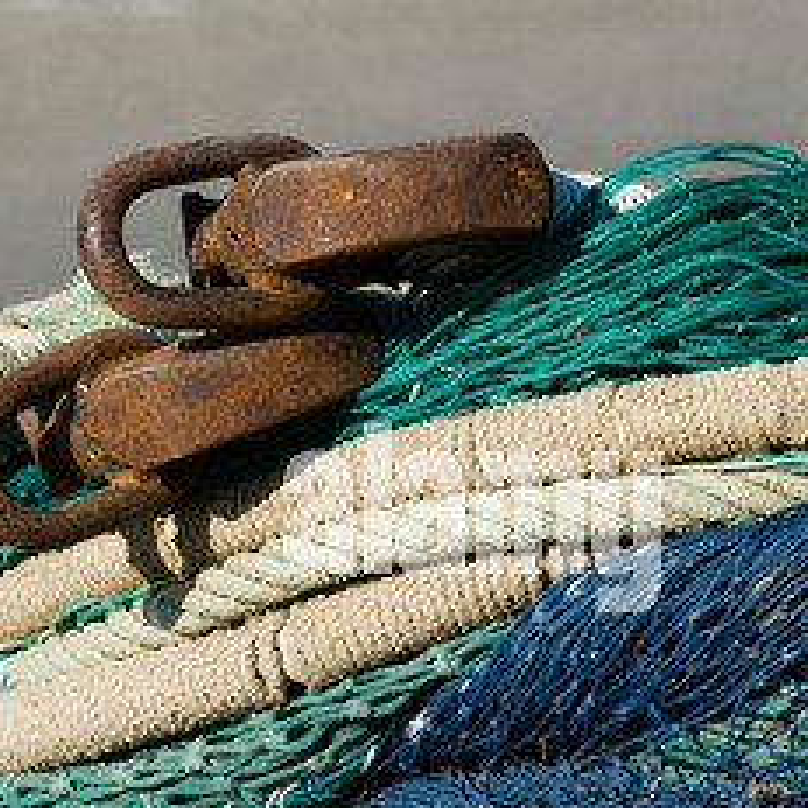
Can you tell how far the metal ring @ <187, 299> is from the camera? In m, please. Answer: 1.76
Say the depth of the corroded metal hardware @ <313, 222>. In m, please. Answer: 1.75
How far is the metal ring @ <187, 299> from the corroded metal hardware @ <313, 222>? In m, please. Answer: 0.08
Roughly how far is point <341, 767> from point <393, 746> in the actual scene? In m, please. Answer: 0.03
